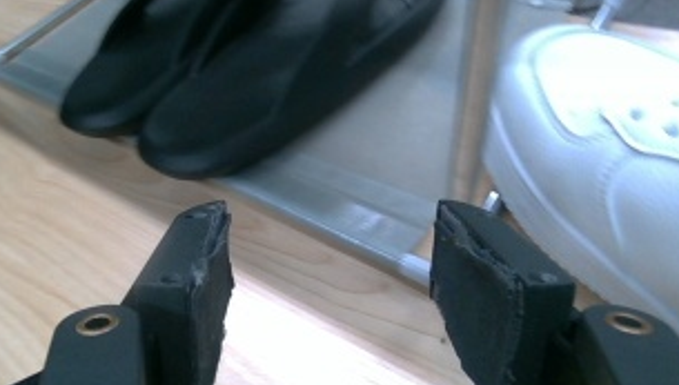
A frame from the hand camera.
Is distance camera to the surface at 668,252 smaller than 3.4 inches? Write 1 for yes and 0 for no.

0

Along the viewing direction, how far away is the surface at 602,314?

Around 7.2 centimetres.

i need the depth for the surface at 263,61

Estimated at 32.0 centimetres.

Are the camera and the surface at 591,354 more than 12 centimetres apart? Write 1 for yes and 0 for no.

0

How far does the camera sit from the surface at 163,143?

Somewhere near 28.0 centimetres.

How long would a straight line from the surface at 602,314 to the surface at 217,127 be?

approx 24.4 centimetres

